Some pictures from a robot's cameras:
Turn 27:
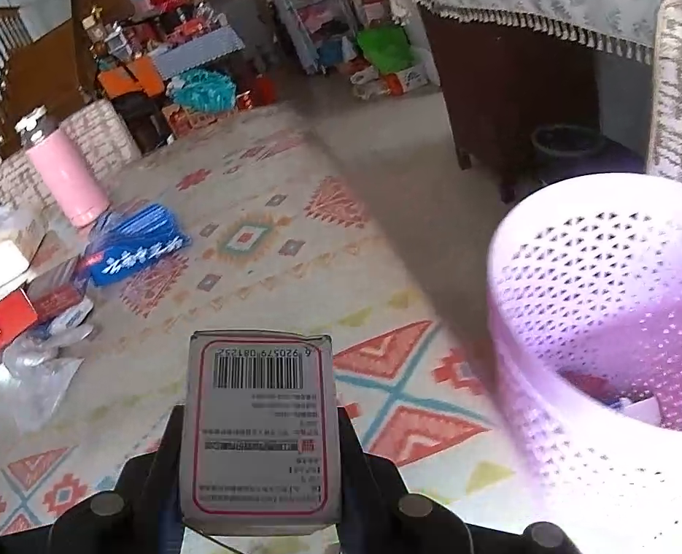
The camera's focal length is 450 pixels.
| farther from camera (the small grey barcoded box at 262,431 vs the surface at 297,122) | The surface at 297,122 |
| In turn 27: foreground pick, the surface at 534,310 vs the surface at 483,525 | The surface at 483,525 |
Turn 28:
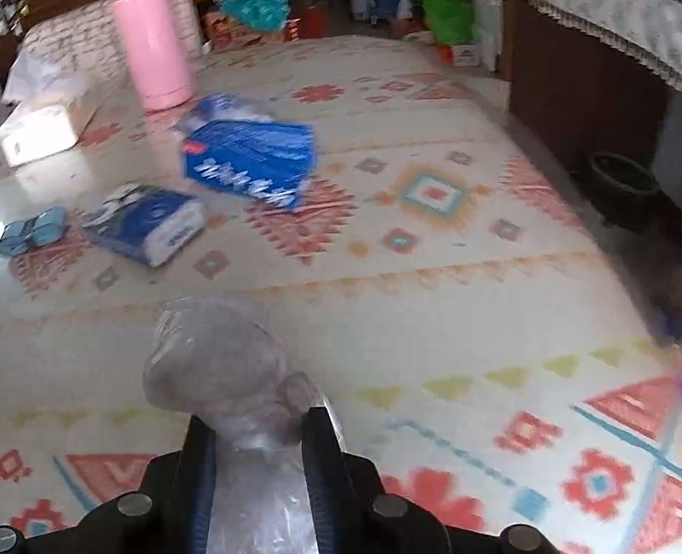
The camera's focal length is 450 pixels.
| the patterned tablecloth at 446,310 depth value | 0.230 m |
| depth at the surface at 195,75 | 0.544 m |
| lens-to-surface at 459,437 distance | 0.179 m |
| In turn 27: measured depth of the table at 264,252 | 0.356 m |
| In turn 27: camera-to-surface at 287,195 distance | 0.423 m |
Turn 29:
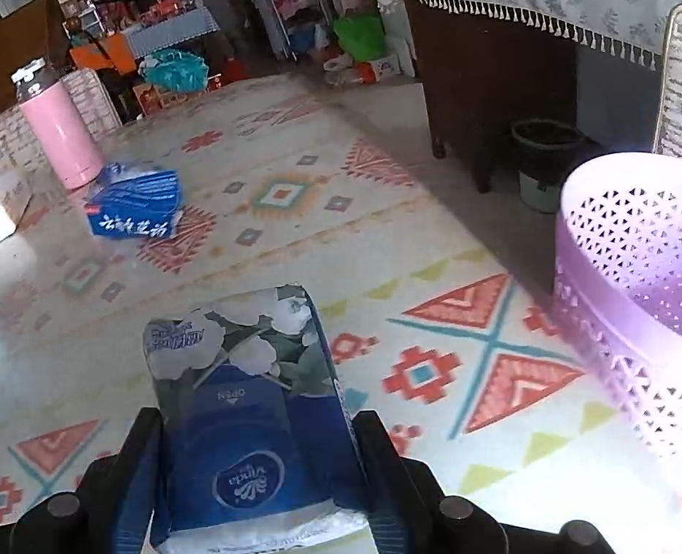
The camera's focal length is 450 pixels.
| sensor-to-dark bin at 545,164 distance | 1.326 m |
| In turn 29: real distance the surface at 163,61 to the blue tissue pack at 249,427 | 2.716 m |
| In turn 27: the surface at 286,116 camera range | 0.629 m |
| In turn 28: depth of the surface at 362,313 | 0.231 m |
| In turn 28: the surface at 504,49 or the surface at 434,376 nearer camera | The surface at 434,376 |
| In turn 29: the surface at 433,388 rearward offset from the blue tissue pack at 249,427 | 0.096 m |
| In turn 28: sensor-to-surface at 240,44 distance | 2.305 m |
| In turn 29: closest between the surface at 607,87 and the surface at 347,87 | The surface at 607,87 |
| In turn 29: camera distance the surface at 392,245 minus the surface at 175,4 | -2.165 m |
